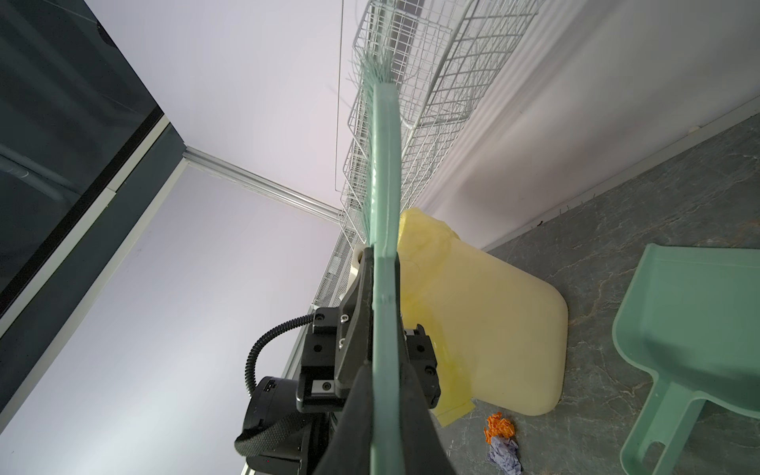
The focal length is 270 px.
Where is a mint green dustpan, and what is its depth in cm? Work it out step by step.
Location: (687, 320)
Opposite edges: (686, 247), (686, 440)
Apparent size = 440 - 247 = 193 px
Actual size ≈ 16.7 cm
Distance from the camera = focal length * actual size / apparent size = 270 * 16.7 / 193 = 23.4 cm
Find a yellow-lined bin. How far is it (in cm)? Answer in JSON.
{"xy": [492, 315], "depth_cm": 34.7}
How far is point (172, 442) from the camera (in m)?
0.67
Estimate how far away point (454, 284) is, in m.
0.34
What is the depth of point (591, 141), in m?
0.37
